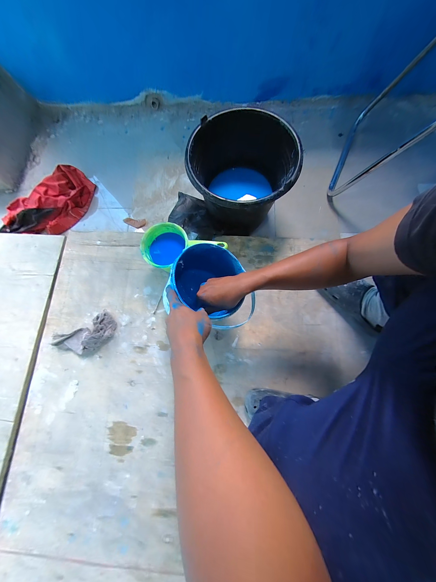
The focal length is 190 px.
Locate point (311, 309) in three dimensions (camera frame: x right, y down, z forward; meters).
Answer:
(0.294, 0.058, 0.600)

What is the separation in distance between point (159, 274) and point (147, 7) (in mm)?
842

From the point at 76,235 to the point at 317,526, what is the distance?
875 mm

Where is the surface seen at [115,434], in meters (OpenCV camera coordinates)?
(-0.294, 0.410, 0.545)

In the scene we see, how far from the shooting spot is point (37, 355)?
58.8cm

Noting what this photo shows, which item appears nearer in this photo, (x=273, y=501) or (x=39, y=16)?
(x=273, y=501)

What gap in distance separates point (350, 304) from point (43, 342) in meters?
0.942

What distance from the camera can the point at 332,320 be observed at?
0.594 metres

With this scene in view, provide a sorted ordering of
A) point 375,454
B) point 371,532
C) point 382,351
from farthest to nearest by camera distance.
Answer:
point 382,351, point 375,454, point 371,532

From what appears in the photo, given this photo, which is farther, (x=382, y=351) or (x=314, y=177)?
(x=314, y=177)

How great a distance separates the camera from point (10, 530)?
49.2cm

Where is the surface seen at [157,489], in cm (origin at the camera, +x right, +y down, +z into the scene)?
(-16.3, 53.2, 50.9)

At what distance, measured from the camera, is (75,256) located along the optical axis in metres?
0.664

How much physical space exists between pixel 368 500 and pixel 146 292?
2.035ft

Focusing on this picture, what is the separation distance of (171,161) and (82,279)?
0.617 meters

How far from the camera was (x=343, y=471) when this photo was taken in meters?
0.184

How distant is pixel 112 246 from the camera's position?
66.6 centimetres

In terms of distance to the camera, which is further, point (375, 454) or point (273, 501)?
point (375, 454)

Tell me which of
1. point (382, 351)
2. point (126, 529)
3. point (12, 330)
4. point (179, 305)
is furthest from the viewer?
point (12, 330)

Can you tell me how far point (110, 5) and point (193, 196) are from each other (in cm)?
60.5

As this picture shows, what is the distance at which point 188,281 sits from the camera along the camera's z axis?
587 mm

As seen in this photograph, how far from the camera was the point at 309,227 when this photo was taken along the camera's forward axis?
0.742 metres

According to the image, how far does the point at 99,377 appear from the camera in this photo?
579mm
